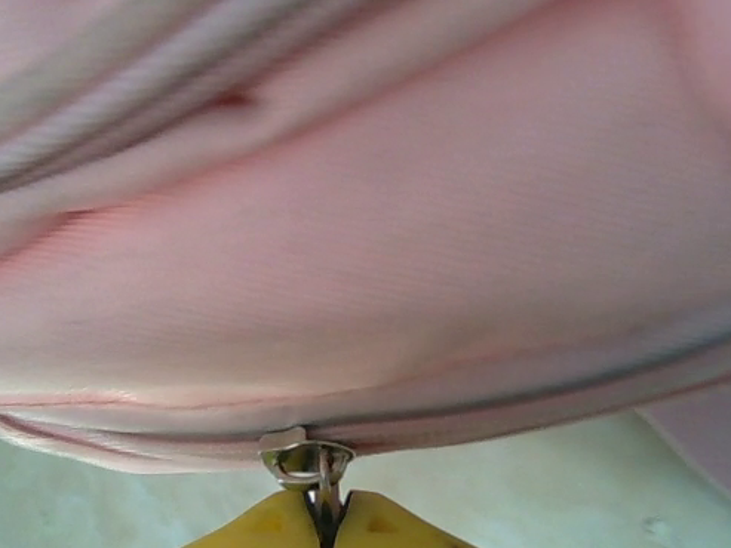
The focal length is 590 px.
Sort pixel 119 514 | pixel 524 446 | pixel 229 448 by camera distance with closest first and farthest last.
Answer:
pixel 229 448 → pixel 524 446 → pixel 119 514

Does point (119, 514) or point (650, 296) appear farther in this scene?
point (119, 514)

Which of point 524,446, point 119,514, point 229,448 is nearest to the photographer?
point 229,448

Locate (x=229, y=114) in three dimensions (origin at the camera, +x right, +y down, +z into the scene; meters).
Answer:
(-0.014, -0.016, 0.060)

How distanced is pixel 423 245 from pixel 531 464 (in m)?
0.111

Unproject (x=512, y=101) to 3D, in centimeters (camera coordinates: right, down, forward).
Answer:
(1.5, -1.8, 6.3)

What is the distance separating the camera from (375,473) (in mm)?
175

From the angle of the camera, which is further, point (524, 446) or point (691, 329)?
point (524, 446)

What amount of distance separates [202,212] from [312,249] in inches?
0.51

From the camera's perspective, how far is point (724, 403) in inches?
5.51

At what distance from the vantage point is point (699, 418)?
0.465 feet

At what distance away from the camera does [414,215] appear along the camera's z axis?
6.6 centimetres

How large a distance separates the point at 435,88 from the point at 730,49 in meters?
0.029

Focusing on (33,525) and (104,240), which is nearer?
(104,240)

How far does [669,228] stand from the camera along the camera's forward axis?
0.228 ft

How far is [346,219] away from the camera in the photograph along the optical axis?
0.066 meters

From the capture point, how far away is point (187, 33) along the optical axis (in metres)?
0.056

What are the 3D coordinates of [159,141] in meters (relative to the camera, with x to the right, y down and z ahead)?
(-0.022, -0.014, 0.061)

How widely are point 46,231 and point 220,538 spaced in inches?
1.75

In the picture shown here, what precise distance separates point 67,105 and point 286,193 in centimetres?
2.4

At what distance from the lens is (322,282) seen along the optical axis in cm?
6.8

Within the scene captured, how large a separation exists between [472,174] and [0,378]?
0.214 ft

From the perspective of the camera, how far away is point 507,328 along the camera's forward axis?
75 mm
